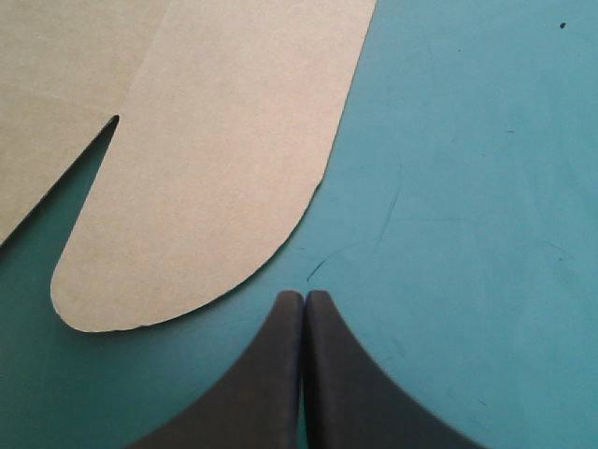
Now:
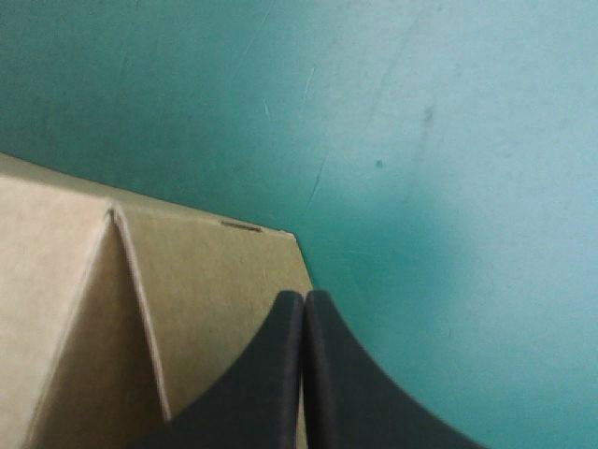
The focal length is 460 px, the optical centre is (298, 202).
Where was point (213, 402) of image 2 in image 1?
on the gripper
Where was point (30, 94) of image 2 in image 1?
out of view
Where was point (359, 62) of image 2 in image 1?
out of view
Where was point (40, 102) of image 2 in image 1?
out of view
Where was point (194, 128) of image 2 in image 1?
out of view
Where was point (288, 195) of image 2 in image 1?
out of view
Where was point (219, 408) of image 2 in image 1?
on the gripper
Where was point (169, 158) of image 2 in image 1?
out of view
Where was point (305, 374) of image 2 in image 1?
on the gripper
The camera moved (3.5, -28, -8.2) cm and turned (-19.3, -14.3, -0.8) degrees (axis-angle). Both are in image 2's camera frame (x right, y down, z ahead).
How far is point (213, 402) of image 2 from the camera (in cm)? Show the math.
In image 1: it moves with the camera, so can't triangulate
Estimated depth ≈ 7.0 cm
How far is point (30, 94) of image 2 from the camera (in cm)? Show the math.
In image 1: out of view, so can't triangulate
Estimated depth ≈ 31.5 cm
